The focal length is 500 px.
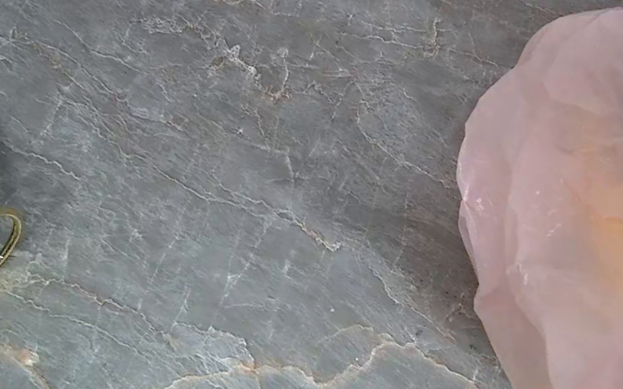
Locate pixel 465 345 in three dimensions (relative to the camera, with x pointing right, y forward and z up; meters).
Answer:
(0.079, 0.247, -0.072)

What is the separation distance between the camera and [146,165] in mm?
265

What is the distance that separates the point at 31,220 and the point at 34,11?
0.102 metres

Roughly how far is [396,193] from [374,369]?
0.275 feet

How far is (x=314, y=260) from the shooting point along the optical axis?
0.838 feet

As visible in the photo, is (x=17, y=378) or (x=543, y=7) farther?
(x=543, y=7)

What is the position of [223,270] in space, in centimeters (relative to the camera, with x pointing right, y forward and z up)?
(-4.1, 25.5, -3.5)

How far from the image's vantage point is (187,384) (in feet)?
0.806

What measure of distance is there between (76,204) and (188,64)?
0.277 ft

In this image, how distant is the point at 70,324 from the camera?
0.251 meters

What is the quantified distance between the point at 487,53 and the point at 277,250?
0.156 m

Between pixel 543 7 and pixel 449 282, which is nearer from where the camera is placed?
pixel 449 282

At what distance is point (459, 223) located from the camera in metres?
0.255

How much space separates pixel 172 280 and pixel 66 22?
0.449 feet

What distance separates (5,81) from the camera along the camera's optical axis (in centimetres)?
27.3

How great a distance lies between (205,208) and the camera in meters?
0.261

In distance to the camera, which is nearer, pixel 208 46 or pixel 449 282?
pixel 449 282

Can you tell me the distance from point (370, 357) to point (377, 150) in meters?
0.099

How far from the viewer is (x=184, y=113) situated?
27.0 centimetres

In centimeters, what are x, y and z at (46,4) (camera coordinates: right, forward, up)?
(-13.4, 28.1, 9.2)

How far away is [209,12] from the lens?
0.280 metres
